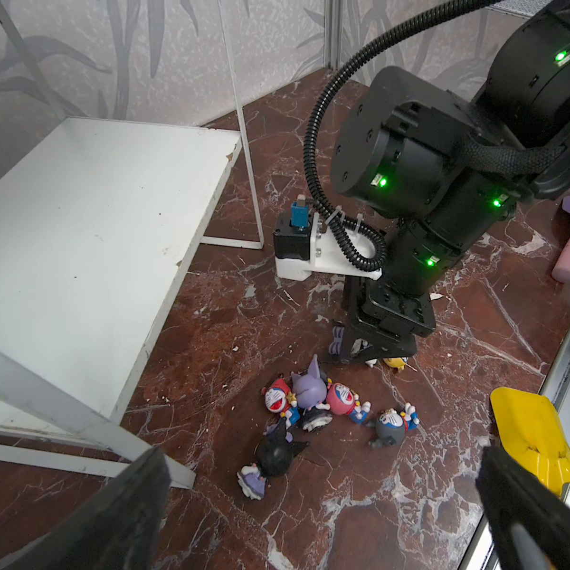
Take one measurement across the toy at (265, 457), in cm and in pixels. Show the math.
Actual size: about 3.3 cm
Opposite edges: (255, 449), (285, 473)
Size in the image = sqrt((285 - 255)^2 + (473 - 449)^2) = 38 px
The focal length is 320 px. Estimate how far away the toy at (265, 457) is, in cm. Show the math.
Depth = focal length * actual size / size in the image = 320 * 3.3 / 38 = 27.8 cm
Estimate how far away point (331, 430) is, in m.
0.33
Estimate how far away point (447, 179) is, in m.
0.20
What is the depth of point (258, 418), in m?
0.34
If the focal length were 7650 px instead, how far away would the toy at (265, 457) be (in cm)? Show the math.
Depth = focal length * actual size / size in the image = 7650 * 3.3 / 38 = 664.3 cm
